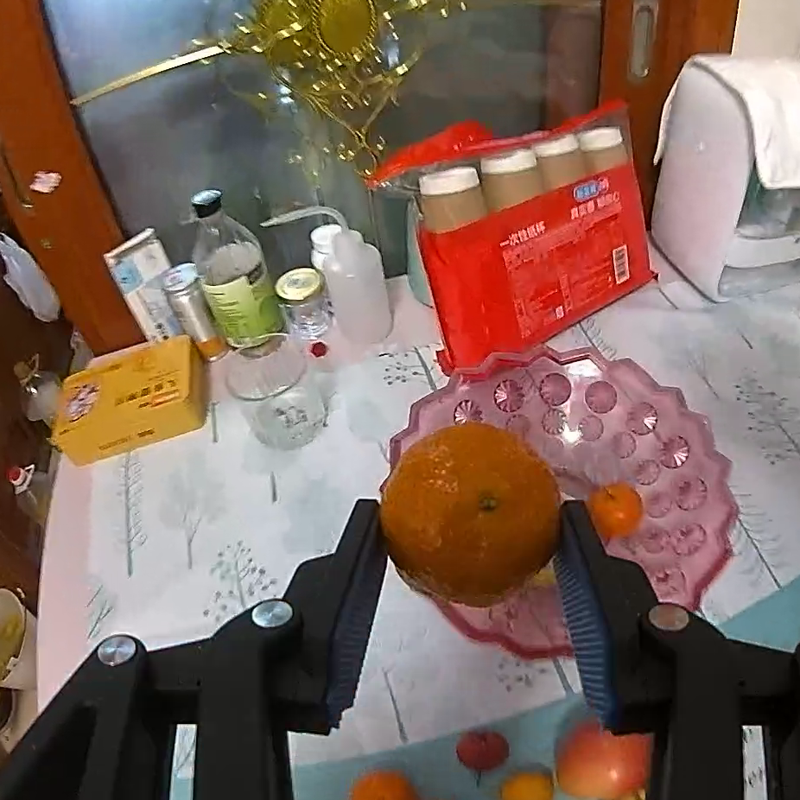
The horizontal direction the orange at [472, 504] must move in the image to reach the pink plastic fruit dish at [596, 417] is right.
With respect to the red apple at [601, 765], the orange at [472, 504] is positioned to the left in the frame.
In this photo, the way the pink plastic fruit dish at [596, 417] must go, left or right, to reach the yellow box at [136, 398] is left.
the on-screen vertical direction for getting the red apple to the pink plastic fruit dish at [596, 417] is up
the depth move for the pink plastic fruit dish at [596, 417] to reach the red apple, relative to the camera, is closer
